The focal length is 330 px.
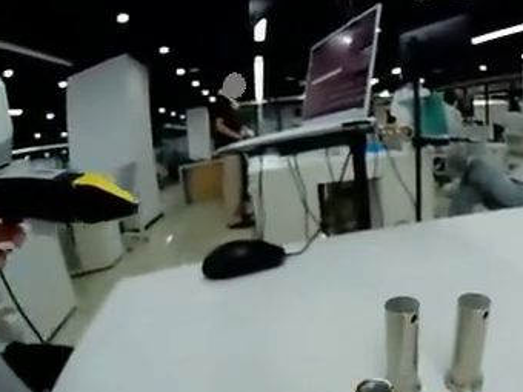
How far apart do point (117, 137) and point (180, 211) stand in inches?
73.30

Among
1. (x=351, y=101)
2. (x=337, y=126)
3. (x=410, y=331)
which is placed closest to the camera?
(x=410, y=331)

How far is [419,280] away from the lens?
301mm

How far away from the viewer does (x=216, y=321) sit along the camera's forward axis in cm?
29.8

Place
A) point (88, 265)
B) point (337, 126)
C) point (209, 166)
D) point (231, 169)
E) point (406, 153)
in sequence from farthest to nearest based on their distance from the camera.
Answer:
point (209, 166), point (231, 169), point (88, 265), point (406, 153), point (337, 126)

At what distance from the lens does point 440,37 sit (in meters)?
1.489

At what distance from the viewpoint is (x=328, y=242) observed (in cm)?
47.2

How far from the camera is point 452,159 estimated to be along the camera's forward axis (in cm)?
242.5

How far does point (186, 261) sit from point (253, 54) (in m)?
3.663

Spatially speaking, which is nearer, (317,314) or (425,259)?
(317,314)

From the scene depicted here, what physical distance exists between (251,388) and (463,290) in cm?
21.8

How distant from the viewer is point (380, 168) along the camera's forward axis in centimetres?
191.0

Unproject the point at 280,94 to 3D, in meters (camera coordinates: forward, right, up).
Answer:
(5.368, 0.236, 1.715)

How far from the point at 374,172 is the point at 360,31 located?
1.442 metres

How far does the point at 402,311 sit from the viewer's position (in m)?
0.149

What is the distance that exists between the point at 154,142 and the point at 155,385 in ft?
17.020

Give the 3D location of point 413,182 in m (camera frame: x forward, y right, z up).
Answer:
(1.844, 0.912, 0.106)

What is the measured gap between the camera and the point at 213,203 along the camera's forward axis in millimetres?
5279

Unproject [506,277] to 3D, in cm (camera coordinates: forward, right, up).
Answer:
(26.2, 25.3, -7.9)

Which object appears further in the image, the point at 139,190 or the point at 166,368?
the point at 139,190

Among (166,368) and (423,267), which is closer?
(166,368)

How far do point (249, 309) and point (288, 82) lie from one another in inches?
214.88

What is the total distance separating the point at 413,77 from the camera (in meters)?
1.636
